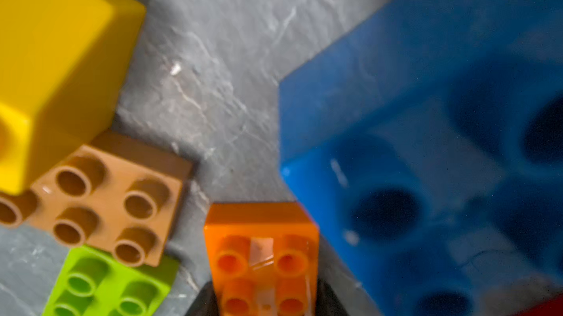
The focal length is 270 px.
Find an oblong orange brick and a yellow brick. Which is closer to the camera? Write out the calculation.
Oblong orange brick: at (261, 233), depth ≈ 7.3 cm
Yellow brick: at (5, 49), depth ≈ 4.2 cm
Comparison: 4.2 < 7.3
Closer: yellow brick
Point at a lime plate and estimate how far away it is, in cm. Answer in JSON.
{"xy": [97, 308], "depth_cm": 8.9}
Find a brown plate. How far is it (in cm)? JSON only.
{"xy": [109, 192], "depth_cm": 6.8}
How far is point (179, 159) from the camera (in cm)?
7.2
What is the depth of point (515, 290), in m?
0.09
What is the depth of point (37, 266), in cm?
9.6
